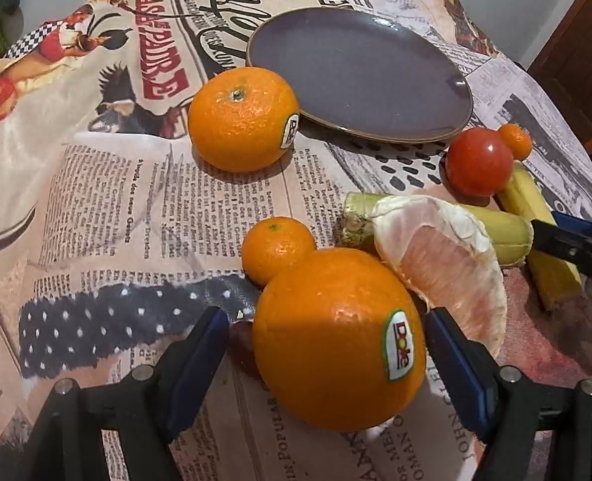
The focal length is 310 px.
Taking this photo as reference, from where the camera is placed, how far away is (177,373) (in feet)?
0.246

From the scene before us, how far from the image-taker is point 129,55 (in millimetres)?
193

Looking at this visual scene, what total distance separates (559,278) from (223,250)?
204 mm

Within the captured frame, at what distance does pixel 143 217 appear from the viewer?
0.147 meters

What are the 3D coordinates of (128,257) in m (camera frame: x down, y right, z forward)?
(0.009, -0.082, 0.133)

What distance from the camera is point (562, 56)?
1130 millimetres

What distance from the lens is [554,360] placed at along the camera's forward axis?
12.7cm

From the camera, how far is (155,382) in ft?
0.234

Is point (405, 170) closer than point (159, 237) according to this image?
No

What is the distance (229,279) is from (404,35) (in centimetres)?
28.9

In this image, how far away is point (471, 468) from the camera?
0.304 ft

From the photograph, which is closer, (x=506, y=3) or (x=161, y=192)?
(x=161, y=192)

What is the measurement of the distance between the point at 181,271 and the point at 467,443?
157 millimetres

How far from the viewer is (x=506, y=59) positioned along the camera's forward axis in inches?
12.62

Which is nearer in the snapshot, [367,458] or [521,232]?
[367,458]

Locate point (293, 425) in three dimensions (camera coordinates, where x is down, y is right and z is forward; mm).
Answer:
(73, -3, 105)

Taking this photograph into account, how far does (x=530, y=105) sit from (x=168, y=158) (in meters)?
0.404

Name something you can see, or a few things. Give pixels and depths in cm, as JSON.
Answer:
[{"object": "empty purple plate", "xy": [376, 34], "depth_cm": 25.1}, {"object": "peeled grapefruit segment", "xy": [445, 267], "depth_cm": 10.5}, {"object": "small dark fruit", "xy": [242, 348], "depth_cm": 12.4}, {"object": "small mandarin", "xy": [276, 248], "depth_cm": 12.2}, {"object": "sticker", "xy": [400, 345], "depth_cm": 8.1}, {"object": "newspaper-print cloth", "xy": [128, 218], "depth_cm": 14.4}]
